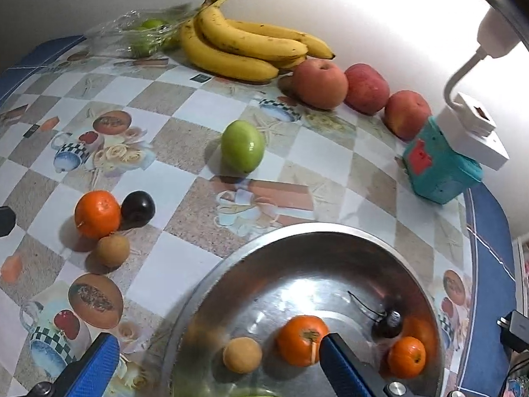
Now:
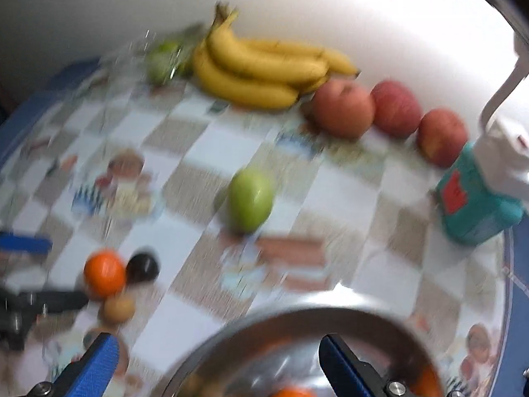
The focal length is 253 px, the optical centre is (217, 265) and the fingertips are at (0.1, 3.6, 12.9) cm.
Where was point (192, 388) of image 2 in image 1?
[196, 329]
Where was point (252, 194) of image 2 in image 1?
[247, 138]
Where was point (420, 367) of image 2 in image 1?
[410, 299]
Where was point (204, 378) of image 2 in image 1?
[208, 316]
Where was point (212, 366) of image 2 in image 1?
[215, 303]
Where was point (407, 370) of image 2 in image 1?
[398, 304]
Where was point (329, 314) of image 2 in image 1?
[327, 241]
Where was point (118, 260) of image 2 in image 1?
[114, 198]
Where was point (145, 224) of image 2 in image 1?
[135, 173]
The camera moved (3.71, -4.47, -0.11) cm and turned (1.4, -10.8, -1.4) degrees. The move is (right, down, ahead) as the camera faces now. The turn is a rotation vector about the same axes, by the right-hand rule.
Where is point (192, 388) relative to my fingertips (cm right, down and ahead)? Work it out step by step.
Match in image 1: (196, 329)
Lens distortion: too large to triangulate
Estimated depth ~ 16.0 cm
Right of the camera ~ -1.7 cm
Down from the camera ~ 8.5 cm
Offset = (right, down, depth) - fingertips = (-1.7, 8.5, 16.0) - (0.1, 3.6, 12.9) = (-1.8, 4.9, 3.1) cm
Between the fingers? no
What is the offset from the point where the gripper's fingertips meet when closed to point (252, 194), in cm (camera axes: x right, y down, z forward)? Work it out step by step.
Match in image 1: (247, 138)
Lens distortion: too large to triangulate
Estimated depth ~ 19.1 cm
Right of the camera ~ 2.7 cm
Down from the camera ~ -5.6 cm
Offset = (right, down, depth) - fingertips = (2.7, -5.6, 19.1) - (0.1, 3.6, 12.9) = (2.6, -9.2, 6.2) cm
Between the fingers? no
